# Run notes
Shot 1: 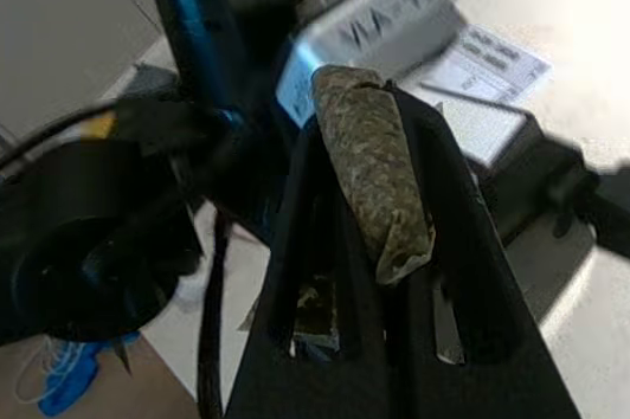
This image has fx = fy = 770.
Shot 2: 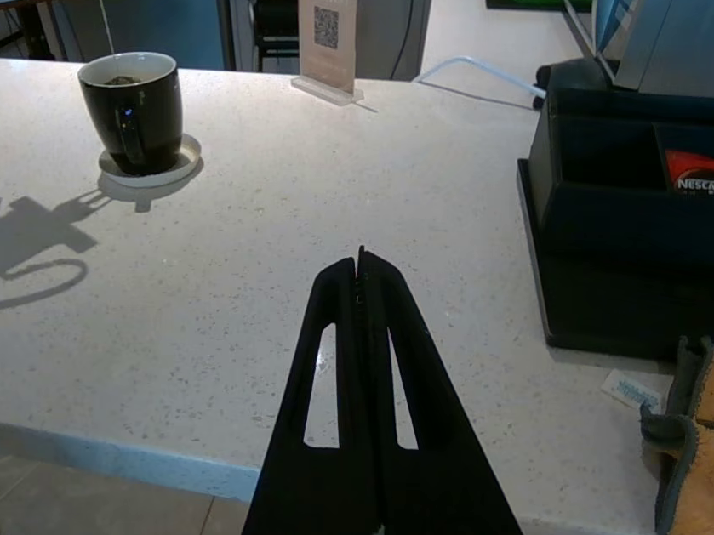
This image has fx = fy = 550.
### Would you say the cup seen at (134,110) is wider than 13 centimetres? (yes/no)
no

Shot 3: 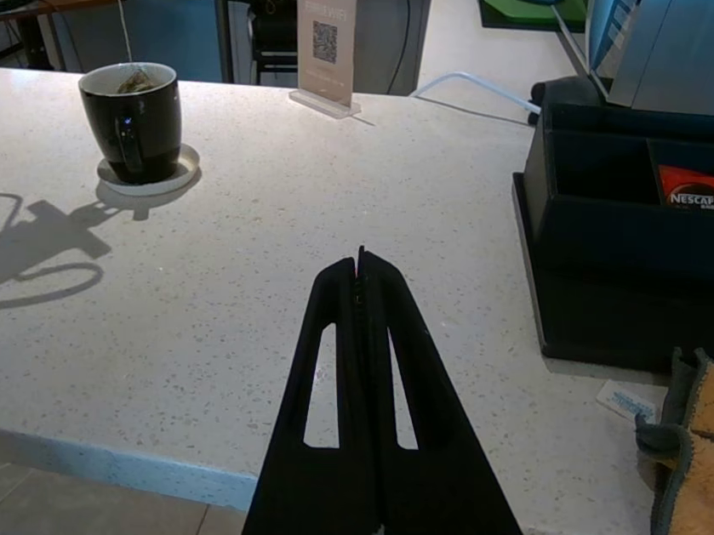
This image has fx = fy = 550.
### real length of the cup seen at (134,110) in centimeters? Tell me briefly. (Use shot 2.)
Roughly 11.9 centimetres at its longest.

